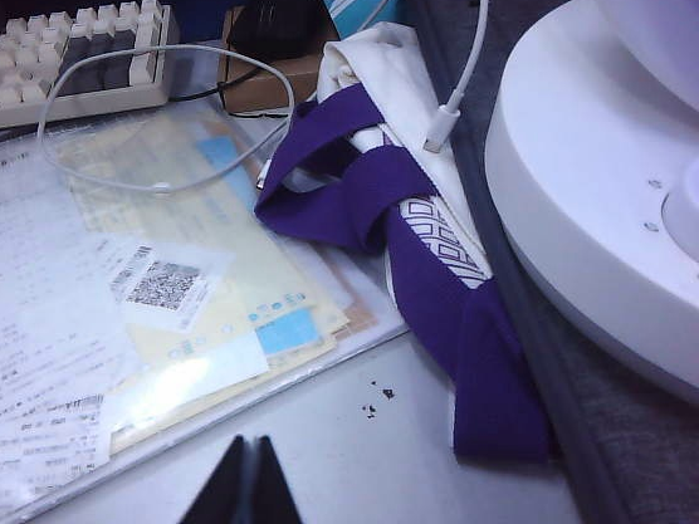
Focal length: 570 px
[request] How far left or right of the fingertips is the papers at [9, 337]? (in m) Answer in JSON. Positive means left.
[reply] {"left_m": 0.135}
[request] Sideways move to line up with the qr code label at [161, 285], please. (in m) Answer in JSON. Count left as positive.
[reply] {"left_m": 0.067}
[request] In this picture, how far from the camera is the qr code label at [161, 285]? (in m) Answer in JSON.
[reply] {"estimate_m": 0.291}
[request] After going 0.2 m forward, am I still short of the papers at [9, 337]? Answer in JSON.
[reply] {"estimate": false}
